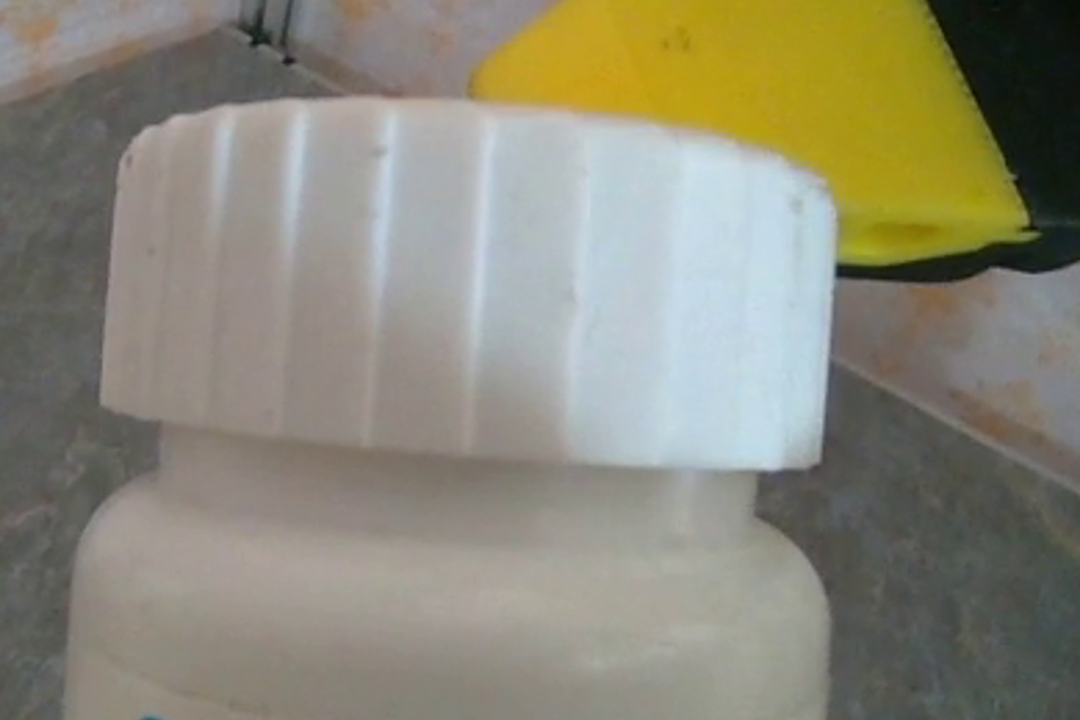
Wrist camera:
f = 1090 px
distance from camera to the ribbed white cap? (in inches) Answer in a sentence.
Answer:
The scene depth at the ribbed white cap is 1.9 in.
How much is the width of the ribbed white cap? (in inches) Answer in a sentence.
Answer:
The physical width of the ribbed white cap comes out to 0.6 in.
What is the longest dimension of the ribbed white cap? (in inches) Answer in a sentence.
Answer:
Along its longest axis, the ribbed white cap measures 1.6 in.
